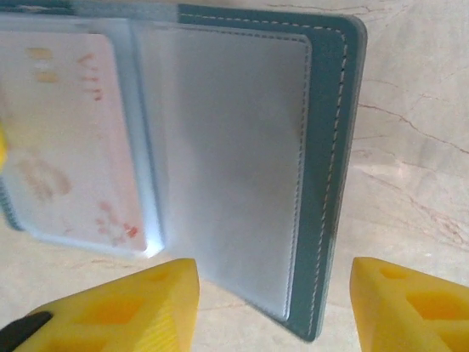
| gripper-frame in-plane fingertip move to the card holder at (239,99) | 0.4 inches left, then 1.7 inches up. |
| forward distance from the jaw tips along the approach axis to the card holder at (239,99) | 1.0 inches. |
